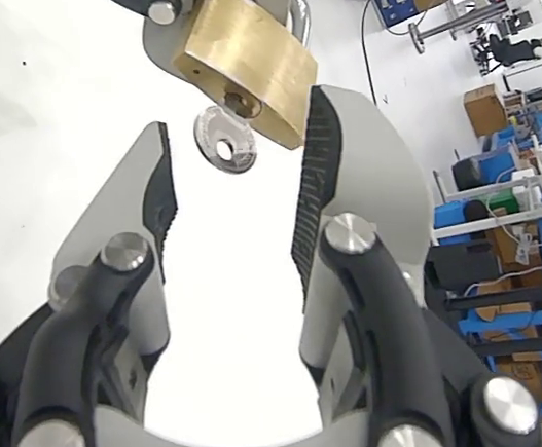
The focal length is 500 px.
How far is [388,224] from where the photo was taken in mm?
99

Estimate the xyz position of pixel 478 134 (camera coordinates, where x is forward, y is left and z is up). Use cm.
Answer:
(585.0, -240.6, 105.0)

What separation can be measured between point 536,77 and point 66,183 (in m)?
7.001

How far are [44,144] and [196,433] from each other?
0.530 feet

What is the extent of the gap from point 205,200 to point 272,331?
9.7 centimetres

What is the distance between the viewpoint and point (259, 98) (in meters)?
0.128

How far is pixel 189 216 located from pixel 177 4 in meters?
0.174

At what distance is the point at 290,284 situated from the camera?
0.368 m

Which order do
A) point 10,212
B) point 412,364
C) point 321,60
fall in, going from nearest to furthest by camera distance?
point 412,364 → point 10,212 → point 321,60

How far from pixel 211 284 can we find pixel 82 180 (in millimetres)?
102

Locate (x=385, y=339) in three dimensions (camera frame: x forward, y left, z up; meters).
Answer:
(0.077, -0.016, -0.016)

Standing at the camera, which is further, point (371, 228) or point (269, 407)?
point (269, 407)

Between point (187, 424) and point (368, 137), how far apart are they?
0.203m

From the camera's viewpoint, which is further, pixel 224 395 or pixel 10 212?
pixel 224 395

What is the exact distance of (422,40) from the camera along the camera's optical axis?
4661 millimetres

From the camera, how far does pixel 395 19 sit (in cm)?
377.6

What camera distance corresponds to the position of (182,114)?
0.297 meters

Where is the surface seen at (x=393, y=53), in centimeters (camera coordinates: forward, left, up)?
(382.9, -98.8, 133.6)

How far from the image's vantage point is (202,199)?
0.985 ft

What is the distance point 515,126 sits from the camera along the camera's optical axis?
5821 mm

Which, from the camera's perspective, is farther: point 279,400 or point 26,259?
point 279,400

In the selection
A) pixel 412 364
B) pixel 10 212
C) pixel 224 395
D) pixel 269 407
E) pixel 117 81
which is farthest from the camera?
pixel 269 407

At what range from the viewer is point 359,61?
3.120 metres
